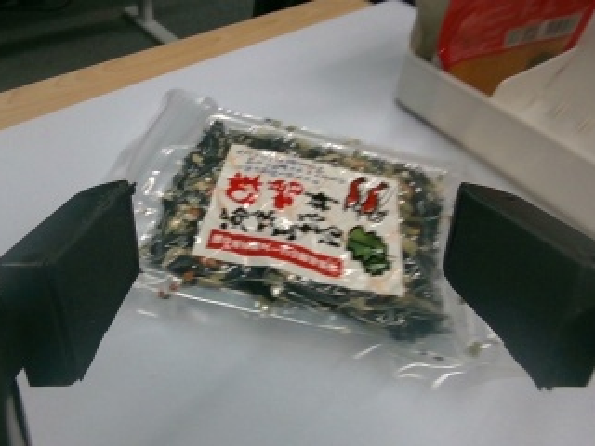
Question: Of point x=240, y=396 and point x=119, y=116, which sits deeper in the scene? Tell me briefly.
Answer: That would be point x=119, y=116.

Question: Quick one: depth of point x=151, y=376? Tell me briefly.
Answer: I'd estimate 18.9cm.

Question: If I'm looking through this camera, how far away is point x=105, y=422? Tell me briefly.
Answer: Somewhere near 17.2cm.

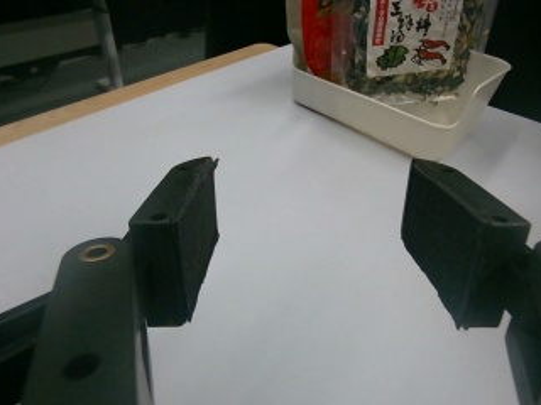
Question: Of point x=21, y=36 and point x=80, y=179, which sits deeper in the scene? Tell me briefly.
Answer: That would be point x=21, y=36.

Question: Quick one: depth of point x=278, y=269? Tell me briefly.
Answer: I'd estimate 28.2cm.

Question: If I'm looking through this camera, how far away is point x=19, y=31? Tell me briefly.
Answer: Somewhere near 146.6cm.

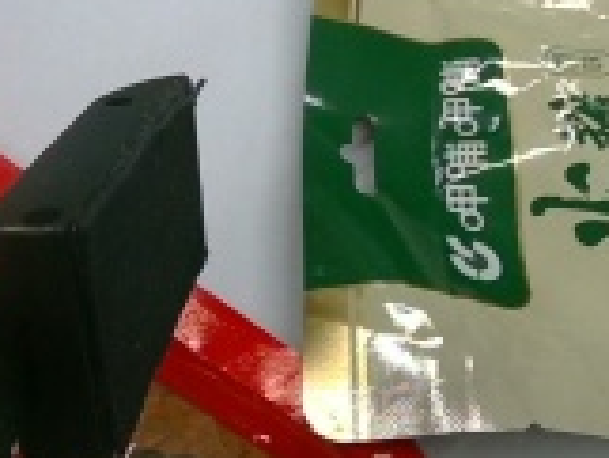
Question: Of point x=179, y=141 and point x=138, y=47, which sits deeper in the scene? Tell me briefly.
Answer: That would be point x=138, y=47.

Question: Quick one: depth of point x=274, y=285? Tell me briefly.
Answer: I'd estimate 17.3cm.

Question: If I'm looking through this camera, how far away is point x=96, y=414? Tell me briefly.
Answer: Somewhere near 8.2cm.

